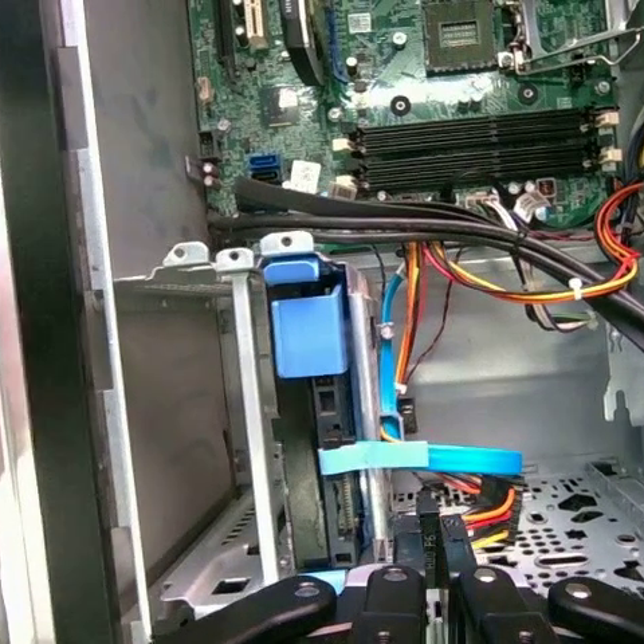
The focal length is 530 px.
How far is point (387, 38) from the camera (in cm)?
31.1
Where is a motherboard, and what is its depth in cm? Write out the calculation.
Position in the image: (354, 99)
Edges: (199, 114), (609, 114)
Size in the image = 609 - 199 = 410 px
True size ~ 23.7 cm
Distance from the camera = focal length * true size / size in the image = 530 * 23.7 / 410 = 30.6 cm
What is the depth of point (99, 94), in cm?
21.6
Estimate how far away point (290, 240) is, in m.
0.177
